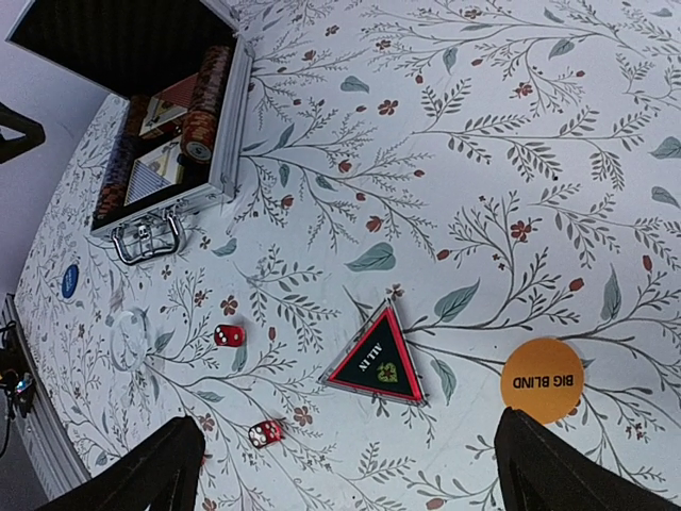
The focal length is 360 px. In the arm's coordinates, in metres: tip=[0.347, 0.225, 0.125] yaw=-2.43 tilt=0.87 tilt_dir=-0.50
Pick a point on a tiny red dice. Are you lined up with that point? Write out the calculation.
Tiny red dice: pixel (263, 433)
Where the gripper would land if lowered straight down: (425, 407)
Offset right in the picture ≈ -0.104 m
Offset up in the picture ≈ -0.017 m
Picture right, in the arm's axes = (cos(yaw), sin(yaw)) = (cos(-2.43), sin(-2.43)) = (-0.757, -0.653)
Picture up, in the arm's axes = (-sin(yaw), cos(yaw)) = (0.653, -0.757)
Move = offset right * picture right + offset up * picture up = -0.104 * (-0.757, -0.653) + (-0.017) * (0.653, -0.757) = (0.068, 0.081) m
Goal = tip + move = (0.347, 0.225) + (0.068, 0.081) = (0.415, 0.306) m
Length of the move = sqrt(0.068^2 + 0.081^2) = 0.106 m
Lined up (within 0.02 m)? 0.106 >= 0.02, so no
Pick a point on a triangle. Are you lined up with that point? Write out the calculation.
Triangle: pixel (375, 366)
Where the gripper would land if lowered straight down: (425, 407)
Offset right in the picture ≈ -0.030 m
Offset up in the picture ≈ 0.027 m
Picture right, in the arm's axes = (cos(yaw), sin(yaw)) = (cos(-2.43), sin(-2.43)) = (-0.757, -0.653)
Picture up, in the arm's axes = (-sin(yaw), cos(yaw)) = (0.653, -0.757)
Move = offset right * picture right + offset up * picture up = -0.030 * (-0.757, -0.653) + 0.027 * (0.653, -0.757) = (0.040, -0.001) m
Goal = tip + move = (0.347, 0.225) + (0.040, -0.001) = (0.387, 0.224) m
Length of the move = sqrt(0.040^2 + (-0.001)^2) = 0.040 m
Lined up (within 0.02 m)? 0.040 >= 0.02, so no
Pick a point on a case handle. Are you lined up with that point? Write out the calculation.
Case handle: pixel (150, 252)
Where the gripper would land if lowered straight down: (425, 407)
Offset right in the picture ≈ -0.249 m
Offset up in the picture ≈ 0.135 m
Picture right, in the arm's axes = (cos(yaw), sin(yaw)) = (cos(-2.43), sin(-2.43)) = (-0.757, -0.653)
Picture up, in the arm's axes = (-sin(yaw), cos(yaw)) = (0.653, -0.757)
Move = offset right * picture right + offset up * picture up = -0.249 * (-0.757, -0.653) + 0.135 * (0.653, -0.757) = (0.277, 0.060) m
Goal = tip + move = (0.347, 0.225) + (0.277, 0.060) = (0.624, 0.285) m
Length of the move = sqrt(0.277^2 + 0.060^2) = 0.283 m
Lined up (within 0.02 m)? 0.283 >= 0.02, so no
